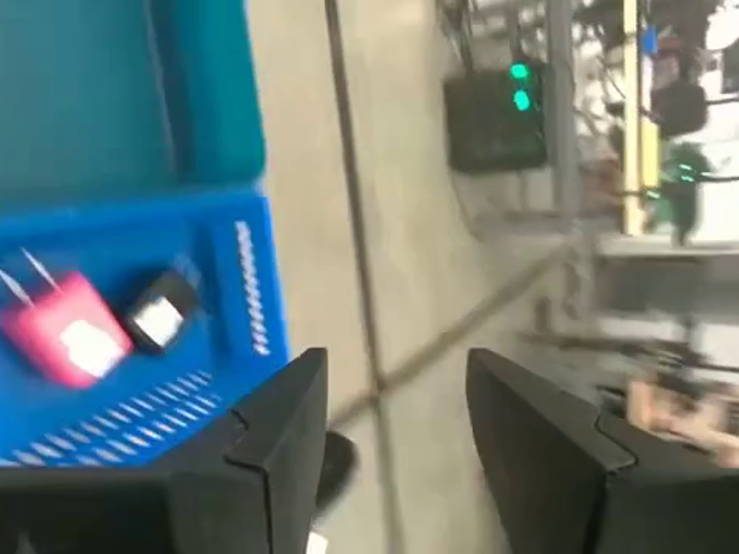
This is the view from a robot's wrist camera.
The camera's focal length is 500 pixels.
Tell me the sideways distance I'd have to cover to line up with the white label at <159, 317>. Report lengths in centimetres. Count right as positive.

-10.4

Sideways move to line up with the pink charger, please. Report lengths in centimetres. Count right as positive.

-12.7

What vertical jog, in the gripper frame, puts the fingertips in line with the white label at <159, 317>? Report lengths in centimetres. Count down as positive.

4.7

